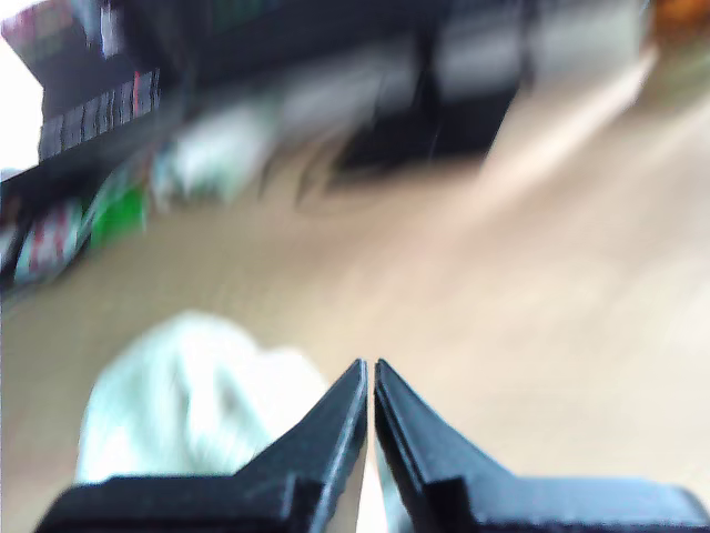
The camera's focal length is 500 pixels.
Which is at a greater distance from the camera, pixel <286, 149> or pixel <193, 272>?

Pixel <286, 149>.

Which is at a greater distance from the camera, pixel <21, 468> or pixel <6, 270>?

Pixel <6, 270>.

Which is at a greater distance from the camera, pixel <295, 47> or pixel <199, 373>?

Pixel <295, 47>.

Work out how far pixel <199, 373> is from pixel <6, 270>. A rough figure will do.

Roughly 51 centimetres.

